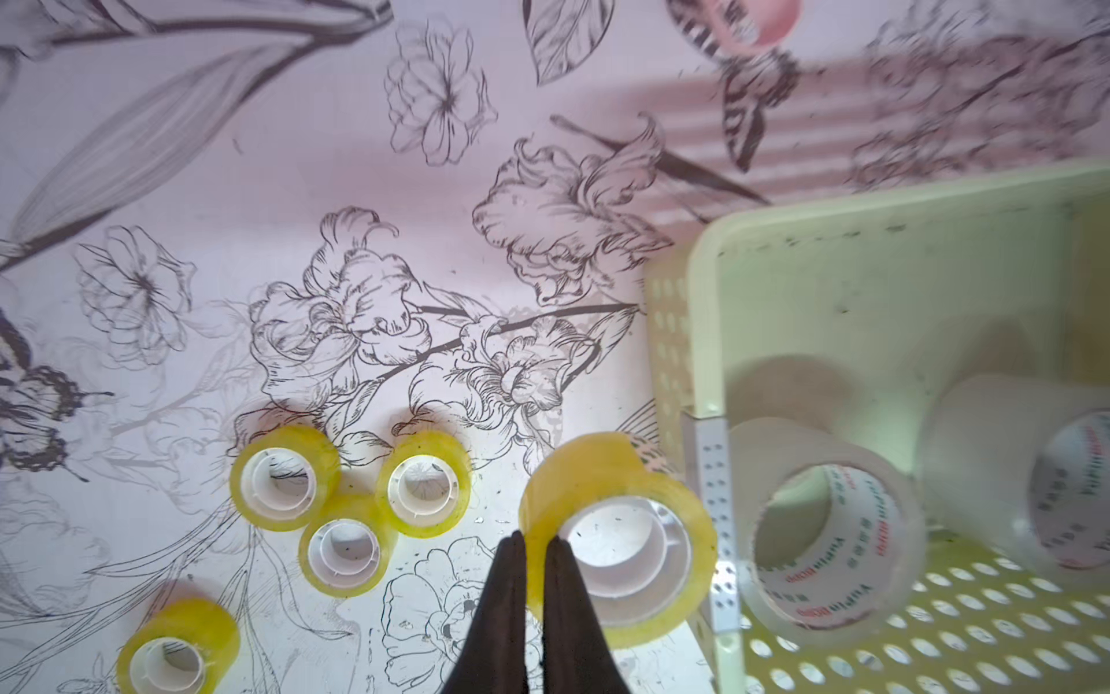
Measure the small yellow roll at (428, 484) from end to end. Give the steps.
Physical span ≈ 4.6 cm
Opposite edges: (377, 483), (470, 485)
Span in pixels = sqrt((470 - 377)^2 + (485 - 483)^2) = 93 px
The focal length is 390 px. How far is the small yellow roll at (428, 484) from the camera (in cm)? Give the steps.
Distance from the camera = focal length * physical span / span in pixels = 390 * 4.6 / 93 = 19.3 cm
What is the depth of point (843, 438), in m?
0.23
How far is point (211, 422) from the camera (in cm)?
20.1
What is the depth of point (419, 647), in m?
0.22
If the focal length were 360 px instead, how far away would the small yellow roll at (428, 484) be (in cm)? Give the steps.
Distance from the camera = focal length * physical span / span in pixels = 360 * 4.6 / 93 = 17.8 cm
